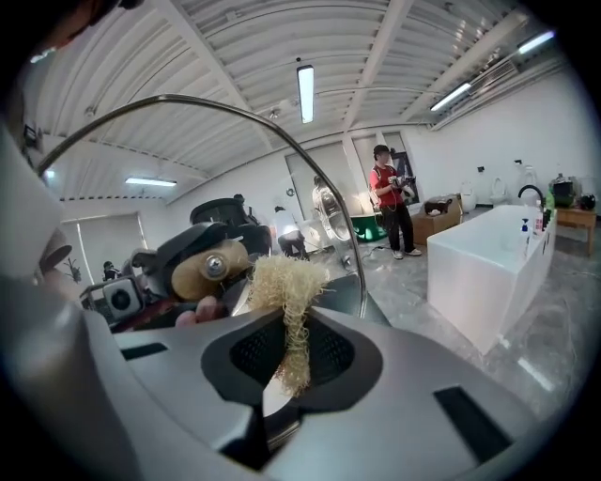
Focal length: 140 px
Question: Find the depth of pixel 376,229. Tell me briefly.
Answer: Pixel 376,229 has a depth from the camera of 8.9 feet.

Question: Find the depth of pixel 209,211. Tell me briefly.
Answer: Pixel 209,211 has a depth from the camera of 1.9 feet.

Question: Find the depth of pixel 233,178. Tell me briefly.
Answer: Pixel 233,178 has a depth from the camera of 10.8 feet.

